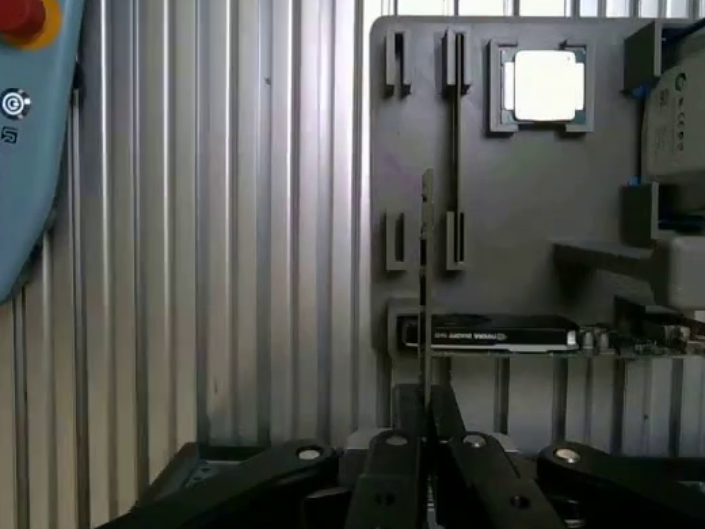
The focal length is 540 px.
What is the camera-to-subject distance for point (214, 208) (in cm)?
34.7

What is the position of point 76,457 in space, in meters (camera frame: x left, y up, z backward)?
(0.181, -0.127, -0.362)

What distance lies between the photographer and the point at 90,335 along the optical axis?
0.354 m

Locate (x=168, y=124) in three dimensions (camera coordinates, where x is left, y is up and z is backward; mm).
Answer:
(118, 90, -345)

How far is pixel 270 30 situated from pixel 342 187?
0.366ft

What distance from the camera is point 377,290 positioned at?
34.6 cm

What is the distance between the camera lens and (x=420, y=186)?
1.097 ft

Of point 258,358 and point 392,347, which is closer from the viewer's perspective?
point 392,347

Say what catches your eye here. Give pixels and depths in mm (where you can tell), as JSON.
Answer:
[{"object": "square processor", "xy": [545, 86], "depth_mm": 315}, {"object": "ram", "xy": [425, 281]}, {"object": "red button", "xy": [8, 6], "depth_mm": 280}, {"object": "teach pendant", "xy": [0, 130], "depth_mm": 304}]

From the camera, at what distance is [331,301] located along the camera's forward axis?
0.351 metres

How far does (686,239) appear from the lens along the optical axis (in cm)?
20.1

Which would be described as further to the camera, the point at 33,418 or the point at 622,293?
the point at 33,418

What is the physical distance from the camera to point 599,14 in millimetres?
333

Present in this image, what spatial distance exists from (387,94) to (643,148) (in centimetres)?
16.4

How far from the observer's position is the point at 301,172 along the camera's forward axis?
1.131 ft

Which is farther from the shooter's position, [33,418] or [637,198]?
[33,418]

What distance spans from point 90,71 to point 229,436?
25.3cm
